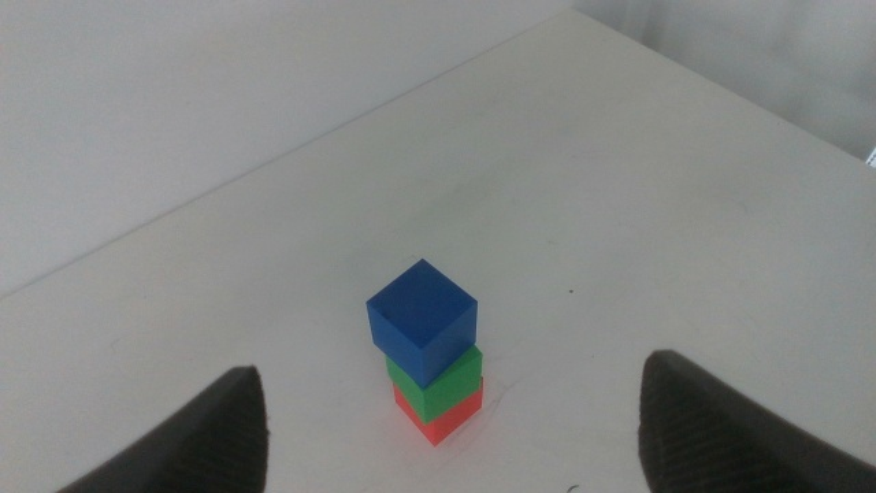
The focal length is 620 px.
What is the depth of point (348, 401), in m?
0.51
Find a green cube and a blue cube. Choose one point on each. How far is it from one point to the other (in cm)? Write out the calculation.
Green cube: pixel (455, 385), depth: about 42.5 cm
Blue cube: pixel (420, 308), depth: about 38.1 cm
Offset across the image: about 6.1 cm
Depth offset = 42.5 - 38.1 = 4.4 cm
Total distance = sqrt(offset across the image^2 + depth offset^2) = sqrt(6.1^2 + 4.4^2) = 7.5 cm
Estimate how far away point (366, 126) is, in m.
0.75
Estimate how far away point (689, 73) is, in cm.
77.6
